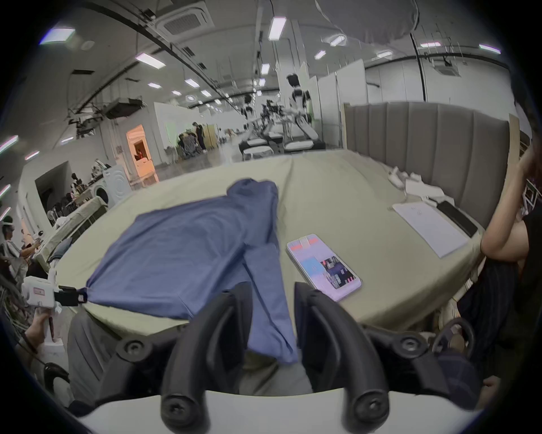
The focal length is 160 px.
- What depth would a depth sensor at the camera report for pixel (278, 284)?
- approx. 0.236 metres
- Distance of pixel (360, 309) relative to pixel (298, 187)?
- approx. 0.454 metres
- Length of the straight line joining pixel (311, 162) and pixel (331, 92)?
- approx. 3.303 metres
